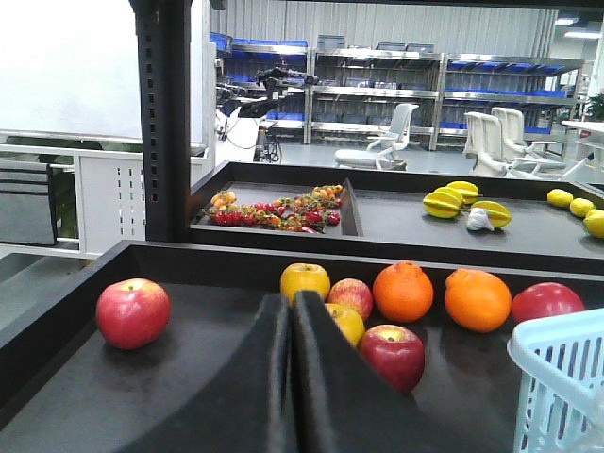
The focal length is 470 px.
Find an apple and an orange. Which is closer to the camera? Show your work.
Apple: pixel (133, 306), depth ≈ 59.5 cm
Orange: pixel (403, 292), depth ≈ 71.7 cm
Compare the depths: 59.5 < 71.7
Closer: apple
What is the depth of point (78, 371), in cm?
56.8
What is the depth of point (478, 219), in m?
1.21
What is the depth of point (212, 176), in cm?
138.3
